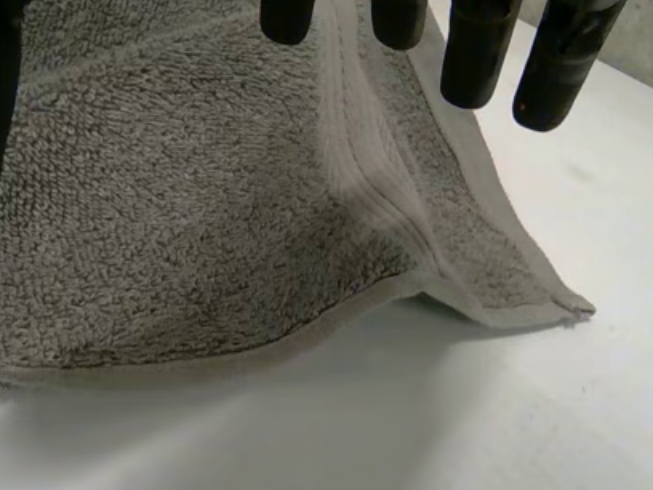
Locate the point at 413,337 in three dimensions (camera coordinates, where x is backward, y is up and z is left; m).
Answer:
(-0.202, -0.029, -0.027)

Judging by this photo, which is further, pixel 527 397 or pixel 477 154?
pixel 477 154

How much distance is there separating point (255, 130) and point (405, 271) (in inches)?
3.07

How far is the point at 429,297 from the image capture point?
222 millimetres

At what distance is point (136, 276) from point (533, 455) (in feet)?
0.405

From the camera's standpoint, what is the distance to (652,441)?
0.204m

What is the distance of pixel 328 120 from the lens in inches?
9.42

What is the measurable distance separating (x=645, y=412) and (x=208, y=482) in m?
0.154

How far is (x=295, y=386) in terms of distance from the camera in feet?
0.550

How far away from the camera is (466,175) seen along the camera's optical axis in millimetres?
280

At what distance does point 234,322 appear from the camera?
17.5cm

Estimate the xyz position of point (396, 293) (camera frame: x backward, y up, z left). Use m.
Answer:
(-0.182, -0.014, -0.020)

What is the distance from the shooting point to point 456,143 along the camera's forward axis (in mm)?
288

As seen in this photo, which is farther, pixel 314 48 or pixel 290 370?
pixel 314 48

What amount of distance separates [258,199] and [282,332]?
5.3cm

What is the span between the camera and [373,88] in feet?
0.905

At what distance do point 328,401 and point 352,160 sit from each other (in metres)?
0.098

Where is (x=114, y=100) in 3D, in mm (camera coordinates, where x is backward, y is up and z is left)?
(-203, 47, 69)

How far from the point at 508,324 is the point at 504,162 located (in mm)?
146

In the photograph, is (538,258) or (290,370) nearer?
(290,370)

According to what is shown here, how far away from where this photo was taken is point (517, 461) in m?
0.176
